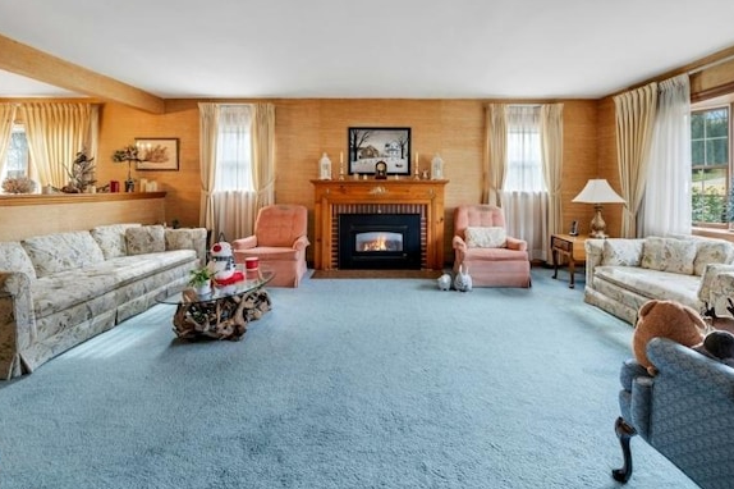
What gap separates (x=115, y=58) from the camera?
4.57 m

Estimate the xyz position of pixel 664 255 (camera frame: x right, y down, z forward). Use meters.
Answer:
(3.07, 0.11, 4.13)

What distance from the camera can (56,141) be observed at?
6511mm

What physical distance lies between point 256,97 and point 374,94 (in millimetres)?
1875

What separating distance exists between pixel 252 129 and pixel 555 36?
14.7 ft

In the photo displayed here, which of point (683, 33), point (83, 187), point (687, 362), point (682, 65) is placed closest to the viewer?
point (687, 362)

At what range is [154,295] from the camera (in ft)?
14.9

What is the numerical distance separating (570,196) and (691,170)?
1.88m

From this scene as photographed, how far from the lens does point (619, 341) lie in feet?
10.9

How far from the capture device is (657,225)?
5.03 meters

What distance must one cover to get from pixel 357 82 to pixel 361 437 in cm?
468

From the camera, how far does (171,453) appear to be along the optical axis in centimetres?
197

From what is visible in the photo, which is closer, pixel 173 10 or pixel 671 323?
pixel 671 323

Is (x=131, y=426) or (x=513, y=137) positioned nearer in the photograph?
(x=131, y=426)

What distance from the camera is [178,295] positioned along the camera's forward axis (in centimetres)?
474

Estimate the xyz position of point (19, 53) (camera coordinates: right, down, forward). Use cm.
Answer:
(-343, -189, 412)

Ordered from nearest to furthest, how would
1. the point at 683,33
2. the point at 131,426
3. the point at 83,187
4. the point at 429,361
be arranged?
the point at 131,426 → the point at 429,361 → the point at 683,33 → the point at 83,187

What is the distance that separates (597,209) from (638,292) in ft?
6.87

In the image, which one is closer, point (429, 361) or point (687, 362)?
point (687, 362)

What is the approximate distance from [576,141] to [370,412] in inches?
232

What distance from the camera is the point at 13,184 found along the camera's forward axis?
504 centimetres

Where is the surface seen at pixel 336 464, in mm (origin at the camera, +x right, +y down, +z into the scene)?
(-135, 994, 1879)

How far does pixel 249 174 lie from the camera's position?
6582mm
